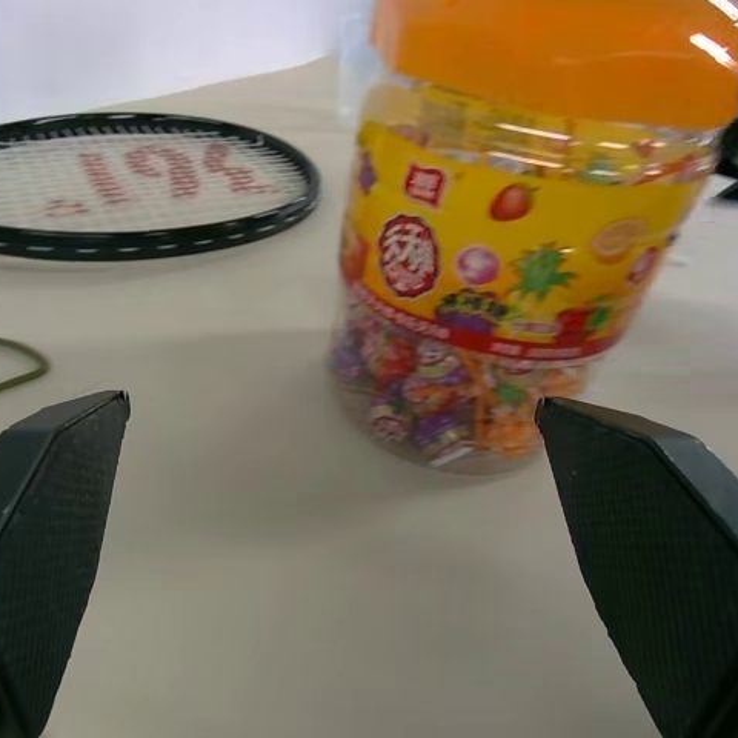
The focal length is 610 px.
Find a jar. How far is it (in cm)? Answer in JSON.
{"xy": [529, 231], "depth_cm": 19.2}
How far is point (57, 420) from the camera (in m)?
0.080
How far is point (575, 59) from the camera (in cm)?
16.2
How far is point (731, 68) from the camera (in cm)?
16.5
